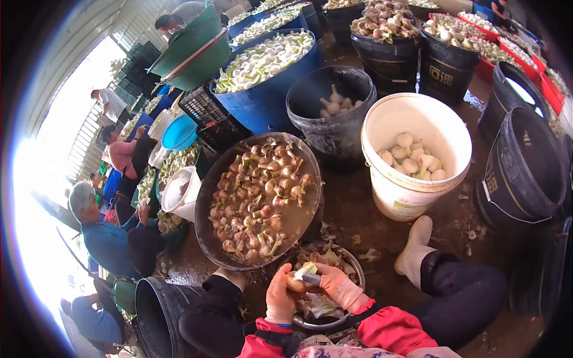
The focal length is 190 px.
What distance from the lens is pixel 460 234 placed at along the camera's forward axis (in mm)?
532

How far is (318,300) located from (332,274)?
23.6 centimetres

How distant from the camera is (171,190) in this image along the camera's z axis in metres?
0.895

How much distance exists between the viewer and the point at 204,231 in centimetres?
74.1

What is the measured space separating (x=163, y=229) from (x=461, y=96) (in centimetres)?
212.2

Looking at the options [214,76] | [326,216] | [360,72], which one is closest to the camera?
[360,72]

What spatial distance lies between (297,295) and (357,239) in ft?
1.214

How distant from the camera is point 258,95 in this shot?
69.6 centimetres

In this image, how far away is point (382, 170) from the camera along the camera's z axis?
40.2cm

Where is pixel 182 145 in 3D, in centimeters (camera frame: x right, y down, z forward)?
(-89.6, -28.5, 114.1)

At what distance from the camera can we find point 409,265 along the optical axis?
0.451 metres

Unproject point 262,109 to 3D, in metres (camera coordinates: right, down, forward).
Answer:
(-0.182, -0.330, 0.758)

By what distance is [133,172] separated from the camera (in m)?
1.546

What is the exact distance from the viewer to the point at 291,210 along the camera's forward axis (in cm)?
67.9

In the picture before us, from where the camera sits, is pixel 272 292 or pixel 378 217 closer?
pixel 272 292

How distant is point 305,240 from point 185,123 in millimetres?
1261

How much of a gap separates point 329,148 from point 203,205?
2.154 feet

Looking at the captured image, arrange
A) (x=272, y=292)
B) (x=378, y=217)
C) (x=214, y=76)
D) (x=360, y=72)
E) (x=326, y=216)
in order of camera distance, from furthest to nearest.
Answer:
(x=214, y=76)
(x=326, y=216)
(x=378, y=217)
(x=360, y=72)
(x=272, y=292)

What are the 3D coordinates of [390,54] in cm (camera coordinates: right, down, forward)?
(38.7, -57.4, 60.5)

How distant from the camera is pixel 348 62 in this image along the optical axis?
1173 millimetres

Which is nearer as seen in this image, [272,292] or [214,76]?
[272,292]

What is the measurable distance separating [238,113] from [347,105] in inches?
20.09
